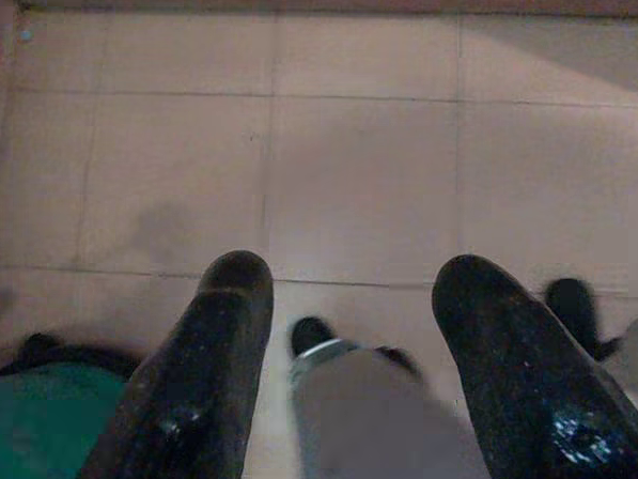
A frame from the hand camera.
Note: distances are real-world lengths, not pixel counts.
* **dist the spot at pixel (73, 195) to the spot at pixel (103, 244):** 0.090 meters
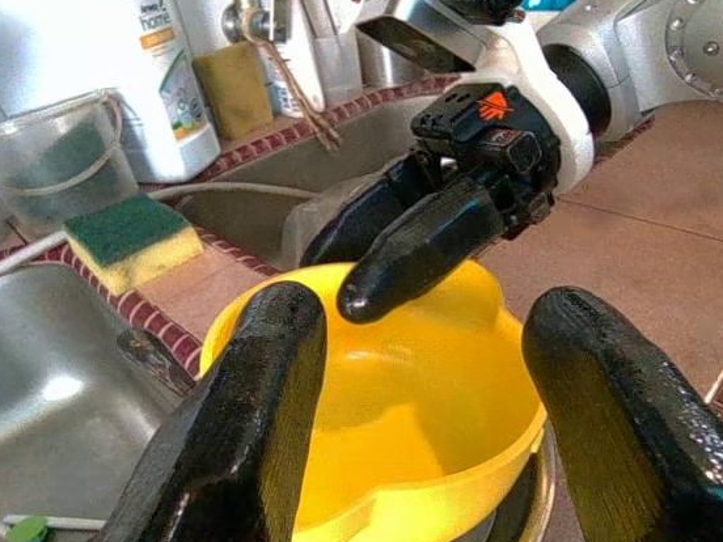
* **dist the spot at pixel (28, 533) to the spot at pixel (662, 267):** 0.474 meters
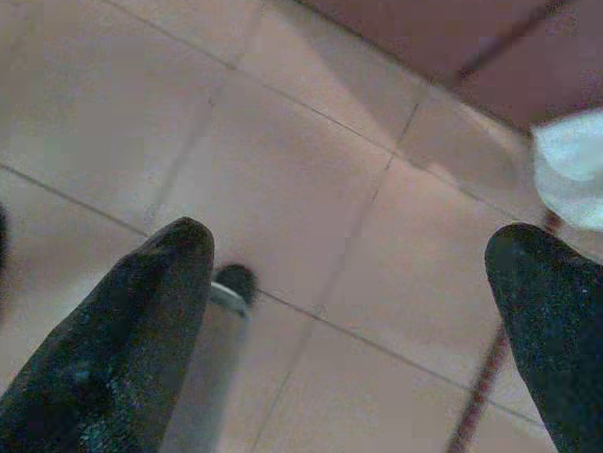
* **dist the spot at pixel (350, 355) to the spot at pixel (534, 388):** 0.622 meters
